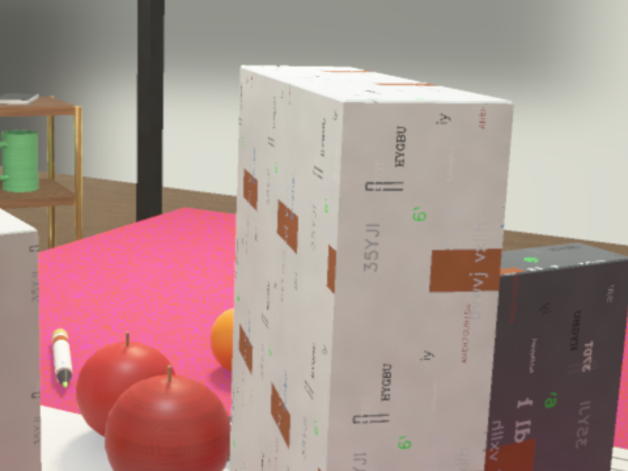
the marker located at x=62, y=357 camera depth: 81.2 cm
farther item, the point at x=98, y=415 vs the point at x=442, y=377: The point at x=98, y=415
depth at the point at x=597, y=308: 50.4 cm
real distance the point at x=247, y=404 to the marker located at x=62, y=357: 37.2 cm
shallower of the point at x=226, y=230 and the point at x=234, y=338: The point at x=234, y=338
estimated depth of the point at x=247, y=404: 48.7 cm
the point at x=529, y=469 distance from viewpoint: 50.3 cm
